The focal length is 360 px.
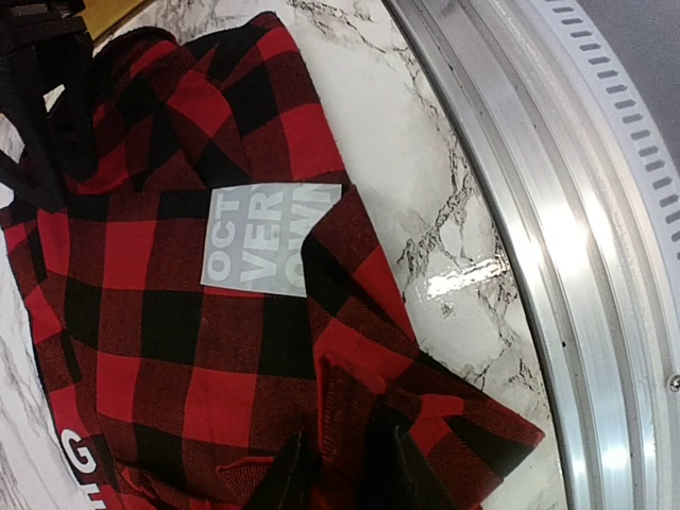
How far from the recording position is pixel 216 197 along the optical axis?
17.2 cm

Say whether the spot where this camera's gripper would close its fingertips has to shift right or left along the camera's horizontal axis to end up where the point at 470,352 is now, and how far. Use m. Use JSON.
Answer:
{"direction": "right", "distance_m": 0.057}

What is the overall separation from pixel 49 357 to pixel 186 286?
0.14m

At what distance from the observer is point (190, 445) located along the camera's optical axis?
0.15 meters

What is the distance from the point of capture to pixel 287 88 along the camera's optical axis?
0.541 feet

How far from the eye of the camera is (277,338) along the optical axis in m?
0.16

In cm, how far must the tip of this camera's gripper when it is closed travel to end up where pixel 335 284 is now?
6.4

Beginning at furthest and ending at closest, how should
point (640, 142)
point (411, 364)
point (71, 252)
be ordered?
1. point (71, 252)
2. point (640, 142)
3. point (411, 364)

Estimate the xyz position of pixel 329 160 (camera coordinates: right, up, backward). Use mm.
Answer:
(-8, 47, -162)

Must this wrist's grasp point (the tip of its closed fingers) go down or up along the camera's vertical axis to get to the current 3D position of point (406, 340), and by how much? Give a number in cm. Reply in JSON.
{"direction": "up", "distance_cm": 2.3}

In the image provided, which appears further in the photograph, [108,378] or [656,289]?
[108,378]

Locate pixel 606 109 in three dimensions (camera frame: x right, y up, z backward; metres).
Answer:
(0.149, 0.088, -0.156)

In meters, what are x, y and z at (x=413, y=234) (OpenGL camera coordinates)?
(0.032, 0.013, -0.169)

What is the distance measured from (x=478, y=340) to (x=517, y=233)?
0.181 ft

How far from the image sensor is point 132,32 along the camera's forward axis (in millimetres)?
186

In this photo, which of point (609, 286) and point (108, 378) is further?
point (108, 378)

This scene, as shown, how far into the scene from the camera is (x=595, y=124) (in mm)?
157

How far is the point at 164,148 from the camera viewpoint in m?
0.18

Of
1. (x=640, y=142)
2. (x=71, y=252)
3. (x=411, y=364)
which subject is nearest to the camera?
(x=411, y=364)

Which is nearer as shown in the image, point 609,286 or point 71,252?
point 609,286

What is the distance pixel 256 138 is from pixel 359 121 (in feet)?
0.18

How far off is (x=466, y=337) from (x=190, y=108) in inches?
7.48

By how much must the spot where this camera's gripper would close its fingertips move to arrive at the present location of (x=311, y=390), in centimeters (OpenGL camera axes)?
(-1.7, -0.6, -6.4)

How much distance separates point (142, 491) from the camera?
0.14 metres

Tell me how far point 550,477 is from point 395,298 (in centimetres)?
13.2

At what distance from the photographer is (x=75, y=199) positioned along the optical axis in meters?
0.18

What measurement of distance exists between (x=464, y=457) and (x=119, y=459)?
18.6 cm
